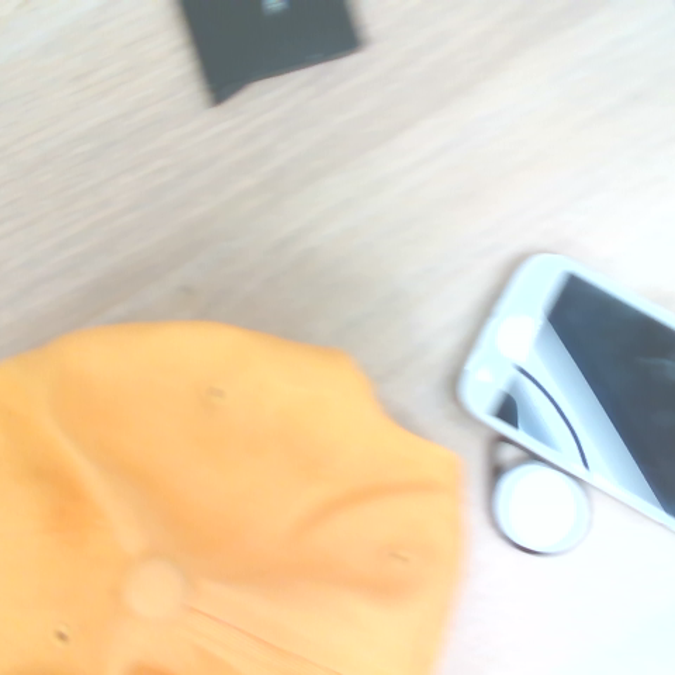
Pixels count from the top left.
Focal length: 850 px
Measured across, the pale round disc located at <542, 509> comes to 37 millimeters.
